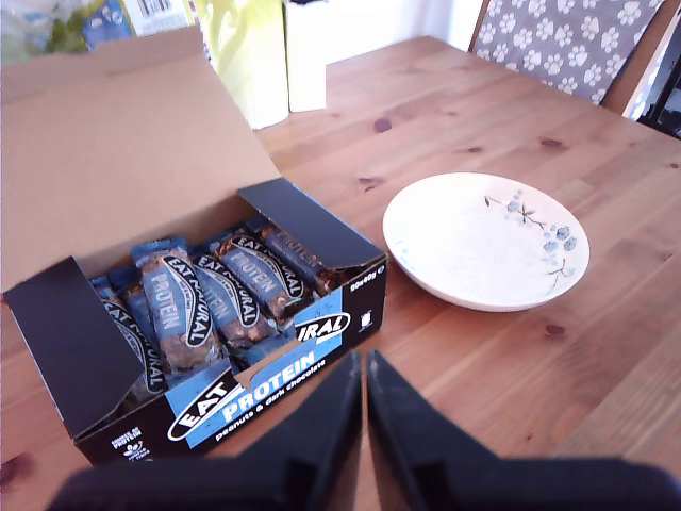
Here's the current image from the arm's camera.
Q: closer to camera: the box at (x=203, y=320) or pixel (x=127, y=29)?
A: the box at (x=203, y=320)
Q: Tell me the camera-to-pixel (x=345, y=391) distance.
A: around 10.5 centimetres
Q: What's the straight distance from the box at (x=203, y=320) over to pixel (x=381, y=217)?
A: around 27.4 centimetres
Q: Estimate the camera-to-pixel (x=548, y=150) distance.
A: around 65.3 centimetres
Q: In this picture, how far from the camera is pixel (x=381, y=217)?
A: around 54.0 centimetres
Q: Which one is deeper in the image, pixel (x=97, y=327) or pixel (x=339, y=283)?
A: pixel (x=339, y=283)
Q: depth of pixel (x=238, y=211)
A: around 43.0 centimetres
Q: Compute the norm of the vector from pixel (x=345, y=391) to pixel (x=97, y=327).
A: around 25.6 centimetres
